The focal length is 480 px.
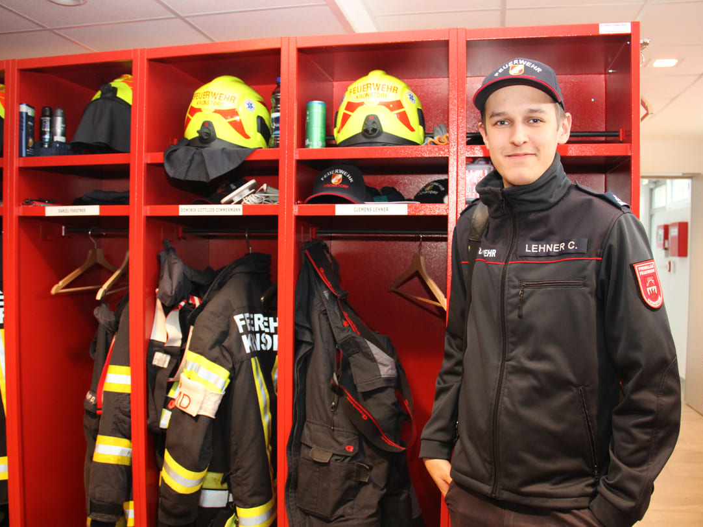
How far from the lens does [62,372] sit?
7.87ft

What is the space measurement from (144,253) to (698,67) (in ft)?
15.0

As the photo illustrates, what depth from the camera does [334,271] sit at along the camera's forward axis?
203cm

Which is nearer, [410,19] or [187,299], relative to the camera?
[187,299]

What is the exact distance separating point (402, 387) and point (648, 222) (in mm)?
7871

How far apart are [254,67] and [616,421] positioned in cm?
191

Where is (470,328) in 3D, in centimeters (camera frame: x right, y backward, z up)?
(33, -134, -18)

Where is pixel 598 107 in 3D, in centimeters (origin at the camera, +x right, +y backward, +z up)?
(107, -210, 68)

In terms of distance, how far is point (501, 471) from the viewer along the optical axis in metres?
1.21

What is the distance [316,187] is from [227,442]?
107 centimetres

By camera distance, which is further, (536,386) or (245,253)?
(245,253)

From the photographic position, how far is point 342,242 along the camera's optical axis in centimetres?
246

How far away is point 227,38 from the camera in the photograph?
3815 millimetres

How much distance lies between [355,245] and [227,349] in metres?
0.87

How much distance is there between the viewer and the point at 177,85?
2.18m

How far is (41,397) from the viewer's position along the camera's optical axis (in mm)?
2293

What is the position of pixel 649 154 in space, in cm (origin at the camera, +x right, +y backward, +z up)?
(388, -626, 142)

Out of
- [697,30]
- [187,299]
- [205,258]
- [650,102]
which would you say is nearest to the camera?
[187,299]

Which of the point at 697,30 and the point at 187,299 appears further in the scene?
the point at 697,30

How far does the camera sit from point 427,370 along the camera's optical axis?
2386 mm

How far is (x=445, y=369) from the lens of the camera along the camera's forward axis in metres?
1.46

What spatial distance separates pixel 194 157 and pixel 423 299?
3.69 feet

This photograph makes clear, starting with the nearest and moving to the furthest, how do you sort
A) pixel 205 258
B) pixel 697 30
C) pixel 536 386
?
pixel 536 386, pixel 205 258, pixel 697 30
